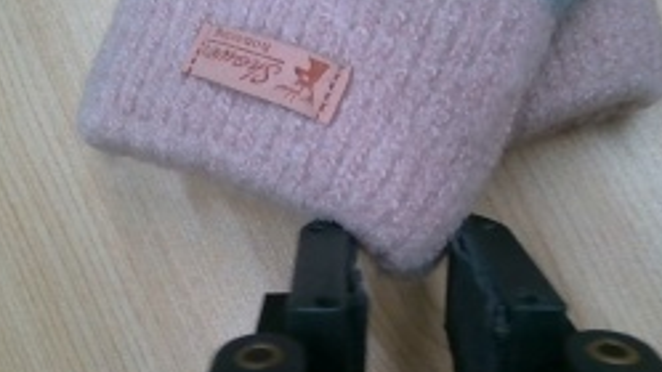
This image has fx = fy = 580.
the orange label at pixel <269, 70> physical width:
1.1 centimetres.
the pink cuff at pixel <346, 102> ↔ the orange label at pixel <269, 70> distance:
1.5 centimetres.
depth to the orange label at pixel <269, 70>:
10.5 centimetres.
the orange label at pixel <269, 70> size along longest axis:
2.9 centimetres.
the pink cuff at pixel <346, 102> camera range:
10.5 centimetres.
